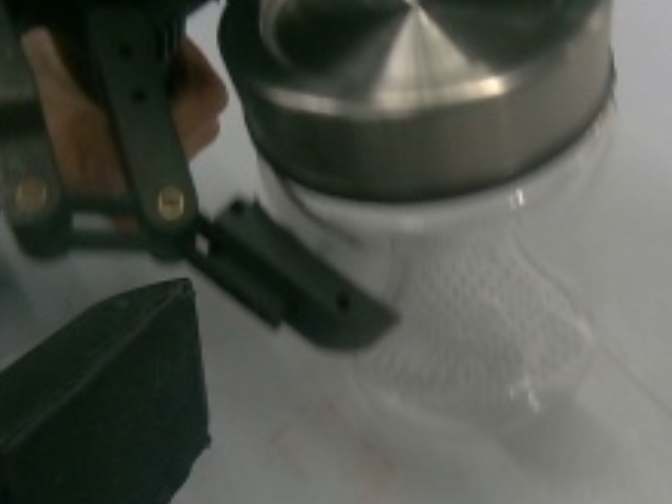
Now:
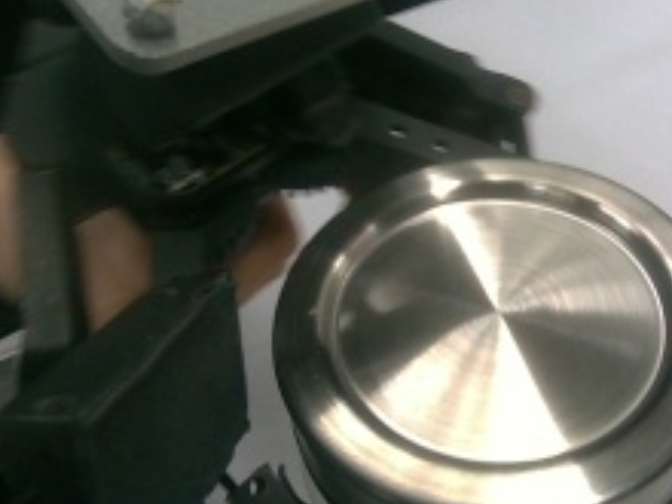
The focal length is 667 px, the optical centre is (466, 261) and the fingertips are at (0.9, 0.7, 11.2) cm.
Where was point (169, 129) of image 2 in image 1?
out of view
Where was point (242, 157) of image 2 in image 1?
out of view
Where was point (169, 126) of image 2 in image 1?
out of view
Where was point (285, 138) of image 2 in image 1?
out of view
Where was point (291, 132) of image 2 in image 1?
out of view
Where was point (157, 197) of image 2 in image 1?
out of view
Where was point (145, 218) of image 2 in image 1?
[80, 4]
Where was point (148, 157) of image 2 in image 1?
out of view
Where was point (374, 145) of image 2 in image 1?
out of view
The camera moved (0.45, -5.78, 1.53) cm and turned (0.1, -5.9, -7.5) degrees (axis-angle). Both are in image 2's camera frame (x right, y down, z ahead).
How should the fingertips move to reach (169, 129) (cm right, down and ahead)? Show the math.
Match in image 1: out of view, so can't triangulate
Estimated depth ≈ 13.5 cm
Right of the camera = (x - centre x) · depth / focal length = (169 - 466) · 13.5 / 667 = -6.0 cm
Down from the camera = (y - centre y) · depth / focal length = (129 - 261) · 13.5 / 667 = -2.7 cm
Offset = (right, down, depth) - fingertips = (-6.0, -2.7, 13.5) - (0.9, 0.7, 11.2) = (-6.9, -3.4, 2.3) cm
Between the fingers? no
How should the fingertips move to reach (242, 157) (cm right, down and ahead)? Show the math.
Match in image 1: out of view, so can't triangulate
Estimated depth ≈ 14.7 cm
Right of the camera = (x - centre x) · depth / focal length = (242 - 466) · 14.7 / 667 = -4.9 cm
Down from the camera = (y - centre y) · depth / focal length = (157 - 261) · 14.7 / 667 = -2.3 cm
Offset = (right, down, depth) - fingertips = (-4.9, -2.3, 14.7) - (0.9, 0.7, 11.2) = (-5.8, -3.0, 3.5) cm
Between the fingers? no
